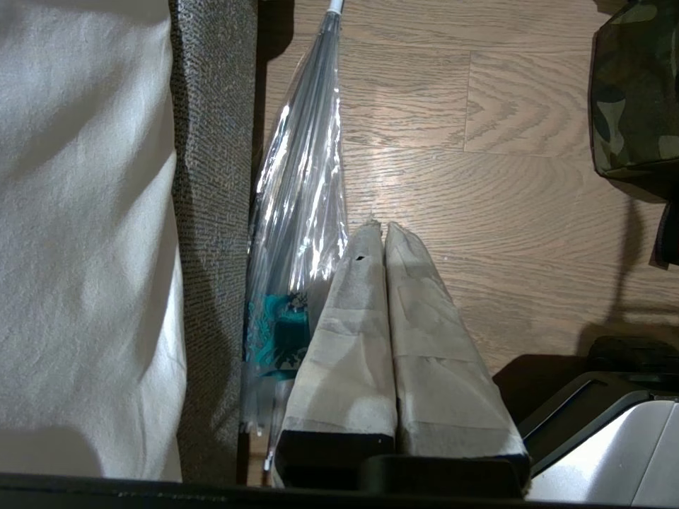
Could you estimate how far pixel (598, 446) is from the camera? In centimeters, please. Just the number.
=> 35.6
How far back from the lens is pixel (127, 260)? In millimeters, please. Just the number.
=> 221
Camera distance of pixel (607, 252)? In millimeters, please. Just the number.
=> 607
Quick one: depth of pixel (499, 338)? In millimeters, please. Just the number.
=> 616
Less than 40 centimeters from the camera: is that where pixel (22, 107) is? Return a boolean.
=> true
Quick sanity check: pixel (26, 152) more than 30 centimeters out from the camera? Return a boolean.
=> false
